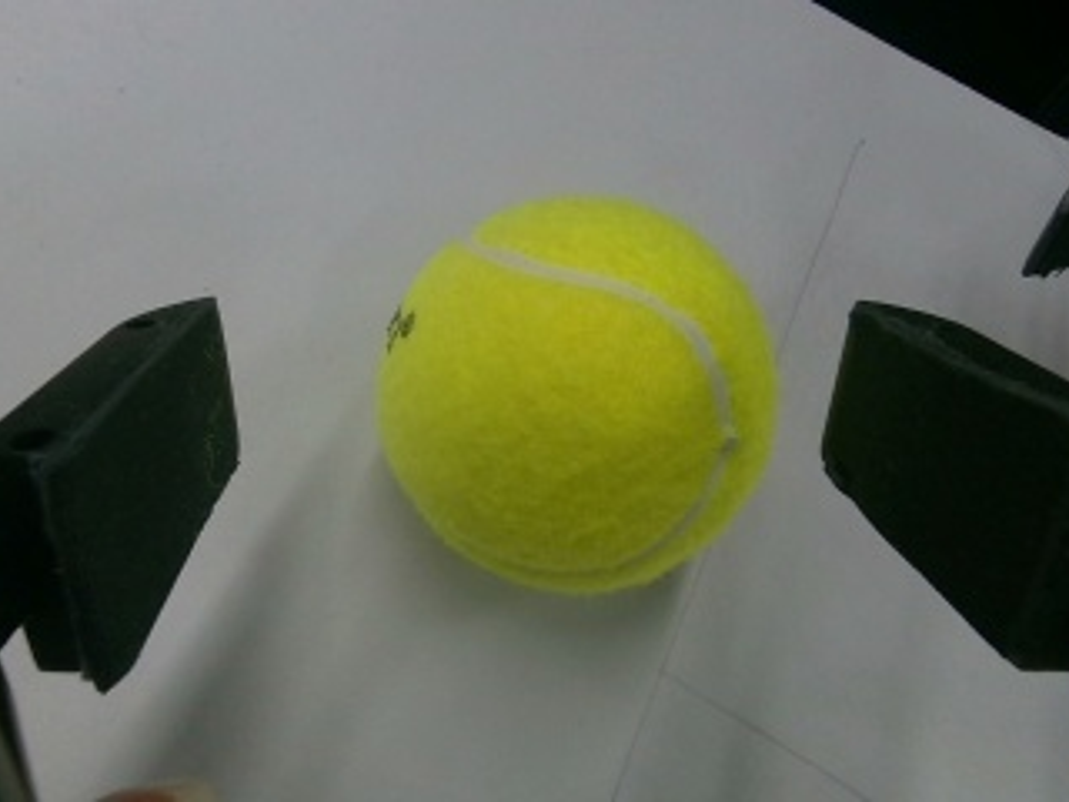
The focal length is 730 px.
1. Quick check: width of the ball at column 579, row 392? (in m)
~0.060 m
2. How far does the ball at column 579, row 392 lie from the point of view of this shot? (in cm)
~9.4 cm
